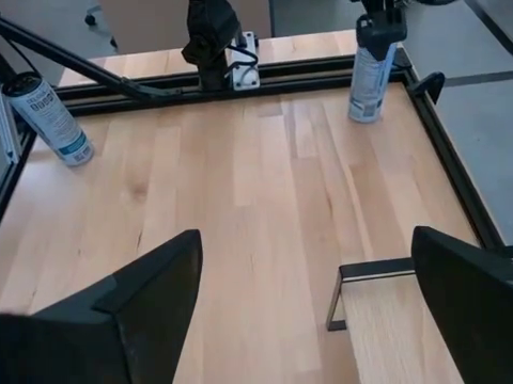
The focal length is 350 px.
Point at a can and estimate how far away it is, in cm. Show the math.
Position in the image: (29, 91)
Endpoints: (36, 131), (64, 107)
Size in pixels = √((64 - 36)² + (131 - 107)²) = 37 px
Actual size ≈ 5.6 cm
Depth = focal length · actual size / size in pixels = 350 · 5.6 / 37 = 53.0 cm
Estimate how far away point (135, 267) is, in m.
0.077
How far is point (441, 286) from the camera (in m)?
0.090
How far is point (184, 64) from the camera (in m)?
0.754
